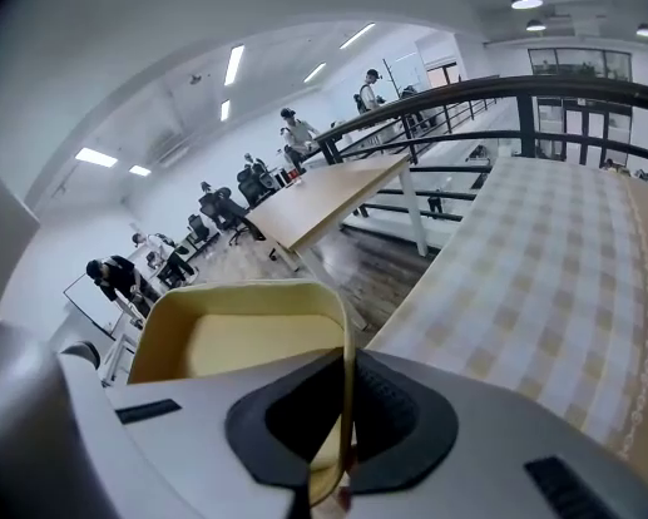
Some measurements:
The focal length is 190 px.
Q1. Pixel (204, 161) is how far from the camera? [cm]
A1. ~507.1 cm

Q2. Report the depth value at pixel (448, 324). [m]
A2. ~0.238 m

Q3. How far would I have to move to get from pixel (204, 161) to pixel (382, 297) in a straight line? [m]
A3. ~6.504 m

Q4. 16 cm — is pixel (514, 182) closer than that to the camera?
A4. no

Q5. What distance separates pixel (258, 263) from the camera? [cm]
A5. ~269.6 cm

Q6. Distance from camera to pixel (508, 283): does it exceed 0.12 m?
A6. yes

